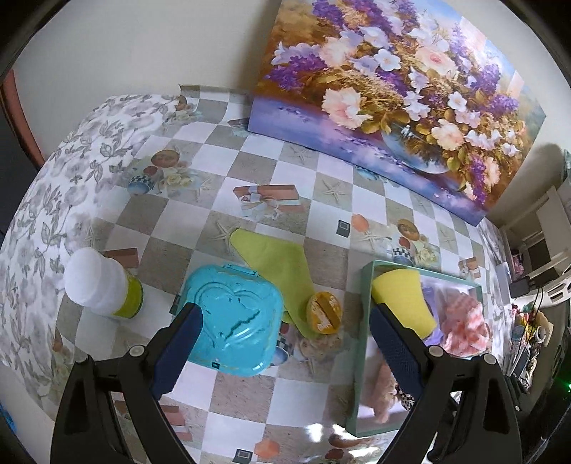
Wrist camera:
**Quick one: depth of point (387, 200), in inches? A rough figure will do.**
14 inches

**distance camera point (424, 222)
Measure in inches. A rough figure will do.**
14 inches

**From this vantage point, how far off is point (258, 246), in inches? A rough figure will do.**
11 inches

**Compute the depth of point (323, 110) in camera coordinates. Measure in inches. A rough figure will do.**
12 inches

